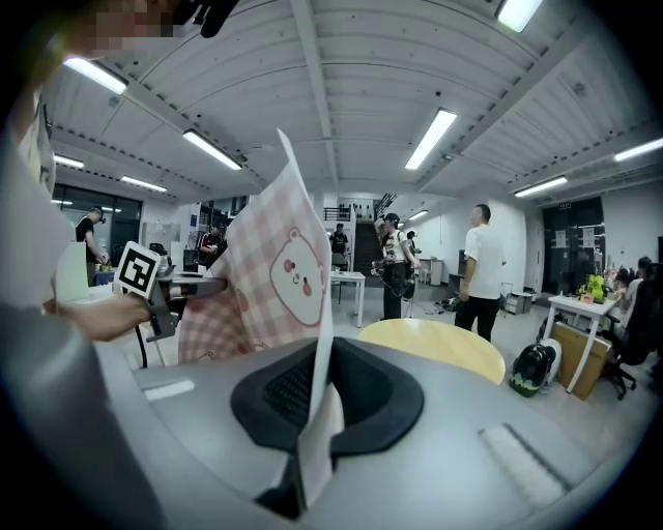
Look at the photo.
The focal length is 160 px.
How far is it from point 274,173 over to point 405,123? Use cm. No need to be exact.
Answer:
285 centimeters
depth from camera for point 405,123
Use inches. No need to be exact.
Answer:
63 inches
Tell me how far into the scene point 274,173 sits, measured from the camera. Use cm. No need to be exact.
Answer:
321 centimeters
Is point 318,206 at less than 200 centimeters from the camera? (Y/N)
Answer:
N
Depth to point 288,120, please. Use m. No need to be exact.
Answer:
1.68 meters
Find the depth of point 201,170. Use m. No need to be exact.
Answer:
2.61 meters
